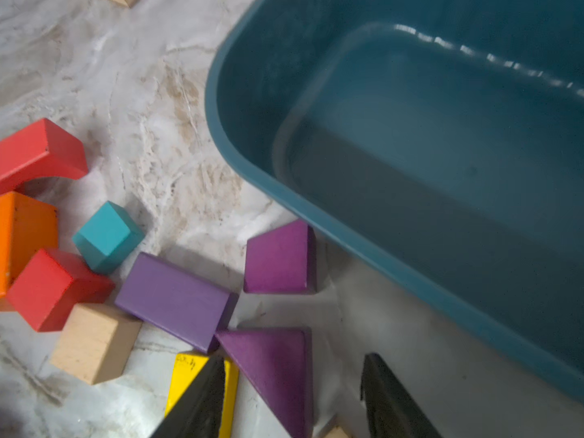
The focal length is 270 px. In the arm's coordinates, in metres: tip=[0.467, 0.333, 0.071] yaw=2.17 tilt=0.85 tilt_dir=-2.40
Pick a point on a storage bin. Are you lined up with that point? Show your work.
Storage bin: at (244, 110)
Spot straight below the gripper: (304, 362)
Error right in the picture ≈ -0.029 m
Error up in the picture ≈ 0.110 m
Picture right, in the arm's axes = (cos(yaw), sin(yaw)) = (cos(2.17), sin(2.17)) = (-0.564, 0.826)
Picture up, in the arm's axes = (-sin(yaw), cos(yaw)) = (-0.826, -0.564)
Move = error right × picture right + error up × picture up = -0.029 × (-0.564, 0.826) + 0.110 × (-0.826, -0.564) = (-0.075, -0.086) m
Goal = tip + move = (0.467, 0.333) + (-0.075, -0.086) = (0.392, 0.247) m
Distance to move = √((-0.075)² + (-0.086)²) = 0.114 m
Lined up (within 0.02 m)? 0.114 ≥ 0.02, so no
